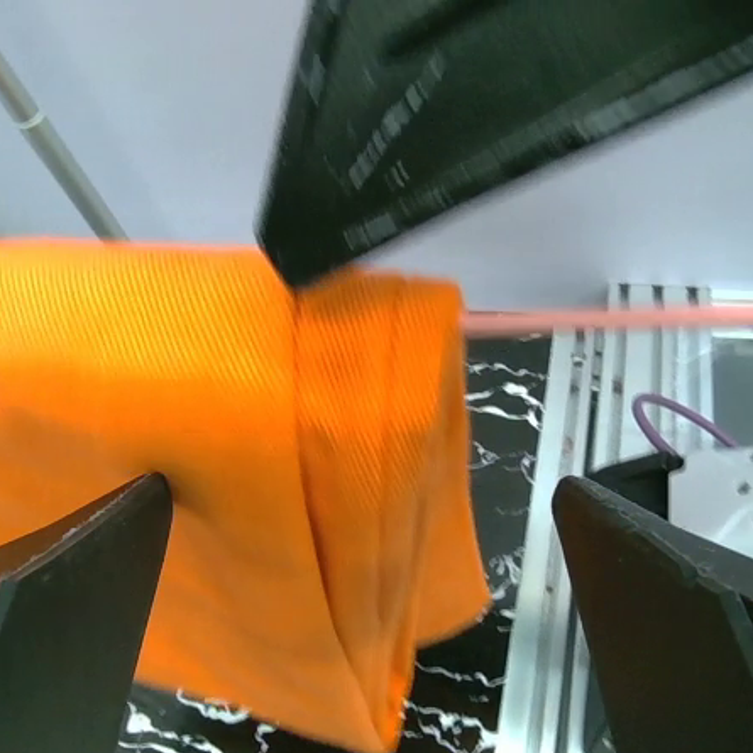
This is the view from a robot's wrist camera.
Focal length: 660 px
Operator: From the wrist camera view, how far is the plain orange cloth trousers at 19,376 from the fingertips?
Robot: Approx. 3.2 in.
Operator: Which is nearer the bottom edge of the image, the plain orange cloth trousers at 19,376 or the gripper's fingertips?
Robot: The gripper's fingertips.
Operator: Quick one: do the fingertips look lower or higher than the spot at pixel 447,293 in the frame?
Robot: Lower.
